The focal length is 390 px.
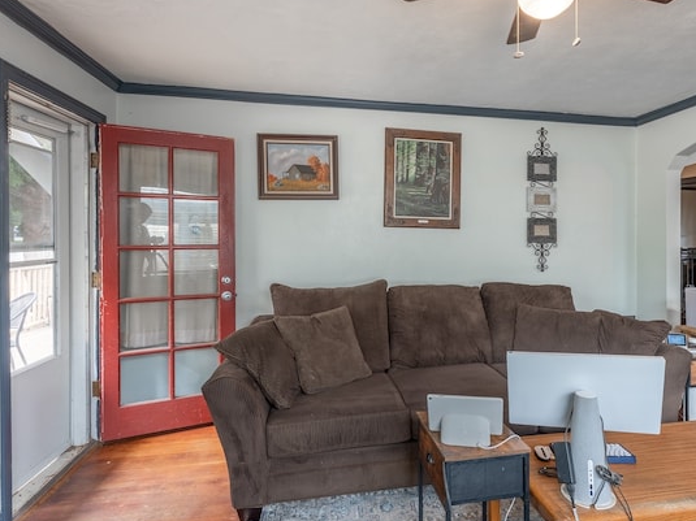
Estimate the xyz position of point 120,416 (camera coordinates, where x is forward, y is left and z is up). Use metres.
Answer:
(2.57, 1.47, -1.01)

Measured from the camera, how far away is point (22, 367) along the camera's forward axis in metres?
2.15

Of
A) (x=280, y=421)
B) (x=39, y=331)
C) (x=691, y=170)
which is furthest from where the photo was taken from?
(x=691, y=170)

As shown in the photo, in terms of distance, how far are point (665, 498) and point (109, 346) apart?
2856 mm

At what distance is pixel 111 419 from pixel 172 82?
2.31 metres

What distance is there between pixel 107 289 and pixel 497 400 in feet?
7.79

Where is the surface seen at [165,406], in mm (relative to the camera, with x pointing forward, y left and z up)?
(2678, 1231, -982)

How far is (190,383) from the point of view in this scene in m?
2.80

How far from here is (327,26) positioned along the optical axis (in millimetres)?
1974

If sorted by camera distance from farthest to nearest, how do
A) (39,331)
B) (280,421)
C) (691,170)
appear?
(691,170) → (39,331) → (280,421)

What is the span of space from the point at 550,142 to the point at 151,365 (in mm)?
3643

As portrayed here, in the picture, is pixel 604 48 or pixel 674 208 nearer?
pixel 604 48

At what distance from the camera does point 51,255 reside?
2361 mm

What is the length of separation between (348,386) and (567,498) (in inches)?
46.3

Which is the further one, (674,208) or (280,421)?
(674,208)

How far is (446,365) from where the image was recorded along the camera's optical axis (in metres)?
2.55

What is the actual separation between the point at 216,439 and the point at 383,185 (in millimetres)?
2209

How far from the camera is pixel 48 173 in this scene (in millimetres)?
2343

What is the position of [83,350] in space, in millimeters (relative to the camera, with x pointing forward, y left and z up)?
(2542, 1701, -574)

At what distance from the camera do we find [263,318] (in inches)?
100

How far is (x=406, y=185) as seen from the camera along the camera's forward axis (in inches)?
124

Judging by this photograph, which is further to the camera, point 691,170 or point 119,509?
point 691,170

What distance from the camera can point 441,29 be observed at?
1.99 metres
